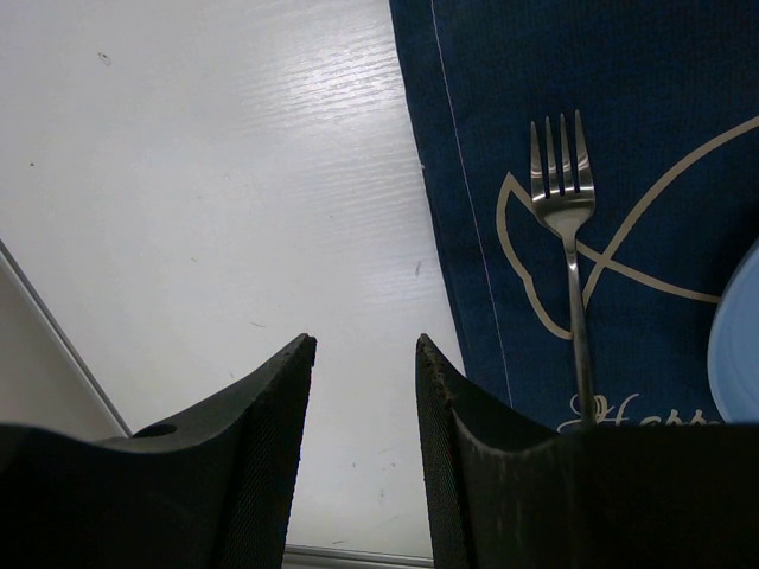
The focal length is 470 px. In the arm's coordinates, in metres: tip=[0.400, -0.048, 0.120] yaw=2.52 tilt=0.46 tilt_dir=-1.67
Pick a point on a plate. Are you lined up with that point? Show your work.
Plate: at (733, 338)
Spot straight below the gripper: (418, 227)
Error right in the image ≈ 0.150 m
Error up in the image ≈ -0.033 m
Image right, in the arm's axes = (cos(yaw), sin(yaw)) = (cos(2.52), sin(2.52)) = (-0.813, 0.582)
Image up, in the arm's axes = (-sin(yaw), cos(yaw)) = (-0.582, -0.813)
Move = error right · image right + error up · image up = 0.150 · (-0.813, 0.582) + (-0.033) · (-0.582, -0.813) = (-0.103, 0.114) m
New position = tip + move = (0.400, -0.048) + (-0.103, 0.114) = (0.297, 0.066) m
Length of the move = √((-0.103)² + 0.114²) = 0.154 m
Lined up (within 0.02 m)? 0.154 ≥ 0.02, so no
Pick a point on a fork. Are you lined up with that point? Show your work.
Fork: at (562, 208)
Spot straight below the gripper: (418, 227)
Error right in the image ≈ 0.067 m
Error up in the image ≈ 0.018 m
Image right, in the arm's axes = (cos(yaw), sin(yaw)) = (cos(2.52), sin(2.52)) = (-0.813, 0.582)
Image up, in the arm's axes = (-sin(yaw), cos(yaw)) = (-0.582, -0.813)
Move = error right · image right + error up · image up = 0.067 · (-0.813, 0.582) + 0.018 · (-0.582, -0.813) = (-0.065, 0.024) m
New position = tip + move = (0.400, -0.048) + (-0.065, 0.024) = (0.335, -0.024) m
Length of the move = √((-0.065)² + 0.024²) = 0.069 m
Lined up (within 0.02 m)? 0.069 ≥ 0.02, so no
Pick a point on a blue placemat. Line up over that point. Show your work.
Blue placemat: at (659, 76)
Spot straight below the gripper: (418, 227)
Error right in the image ≈ 0.093 m
Error up in the image ≈ 0.074 m
Image right, in the arm's axes = (cos(yaw), sin(yaw)) = (cos(2.52), sin(2.52)) = (-0.813, 0.582)
Image up, in the arm's axes = (-sin(yaw), cos(yaw)) = (-0.582, -0.813)
Move = error right · image right + error up · image up = 0.093 · (-0.813, 0.582) + 0.074 · (-0.582, -0.813) = (-0.119, -0.006) m
New position = tip + move = (0.400, -0.048) + (-0.119, -0.006) = (0.281, -0.054) m
Length of the move = √((-0.119)² + (-0.006)²) = 0.119 m
Lined up before moving (within 0.02 m)? 0.119 ≥ 0.02, so no
